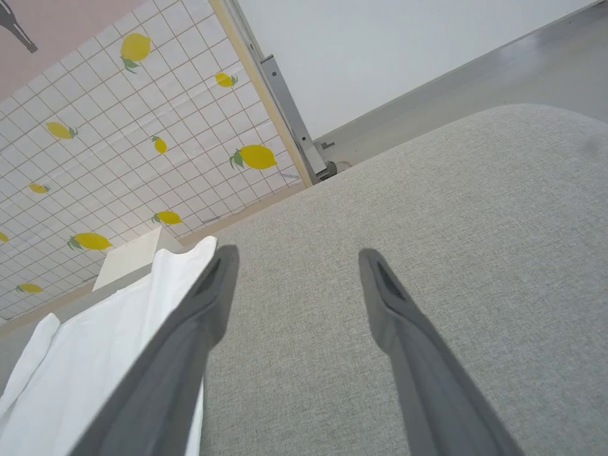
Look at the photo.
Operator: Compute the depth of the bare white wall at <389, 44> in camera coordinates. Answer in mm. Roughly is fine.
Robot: 898 mm
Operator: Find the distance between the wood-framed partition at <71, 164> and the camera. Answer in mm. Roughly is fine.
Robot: 779 mm
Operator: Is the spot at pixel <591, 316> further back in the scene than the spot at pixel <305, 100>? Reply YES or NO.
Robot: NO
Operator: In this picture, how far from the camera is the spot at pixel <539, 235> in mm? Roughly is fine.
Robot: 231 mm
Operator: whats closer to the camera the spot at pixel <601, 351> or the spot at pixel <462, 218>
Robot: The spot at pixel <601, 351>
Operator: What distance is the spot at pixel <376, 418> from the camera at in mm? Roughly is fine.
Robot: 183 mm
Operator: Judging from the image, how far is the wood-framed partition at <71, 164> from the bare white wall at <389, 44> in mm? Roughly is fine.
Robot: 939 mm
